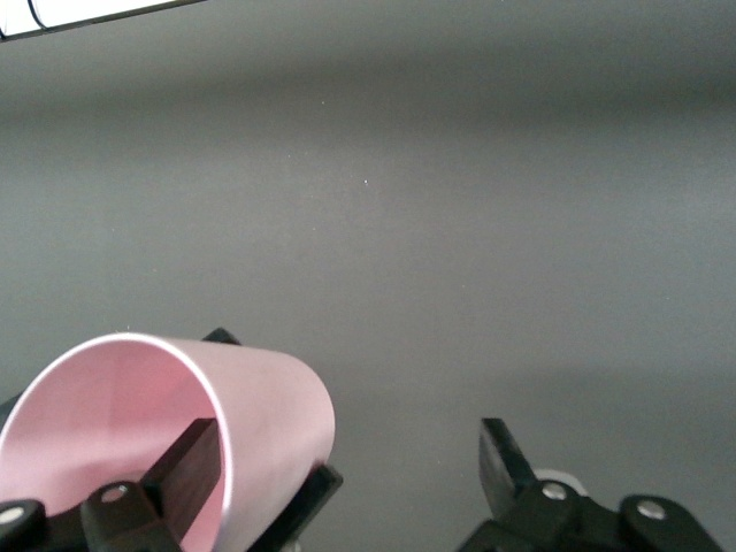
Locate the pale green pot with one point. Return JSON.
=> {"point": null}
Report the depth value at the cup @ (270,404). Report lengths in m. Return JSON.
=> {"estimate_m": 0.147}
